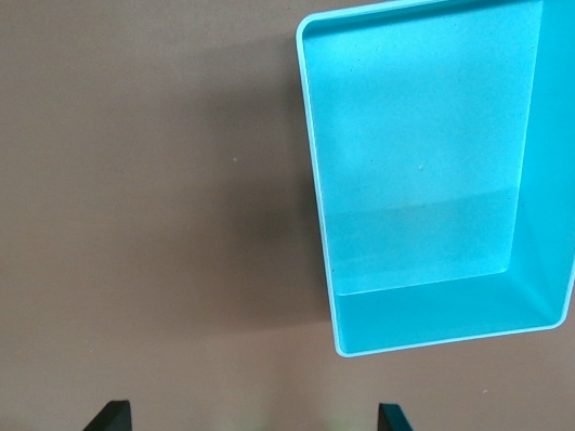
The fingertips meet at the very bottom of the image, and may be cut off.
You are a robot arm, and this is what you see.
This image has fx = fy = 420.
What move do the gripper fingers need, in their own frame, to reach the turquoise bin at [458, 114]? A rough figure will do. Using the gripper's own axes, the move from the fingertips to the turquoise bin is 19 centimeters to the right, 18 centimeters up and 28 centimeters forward.
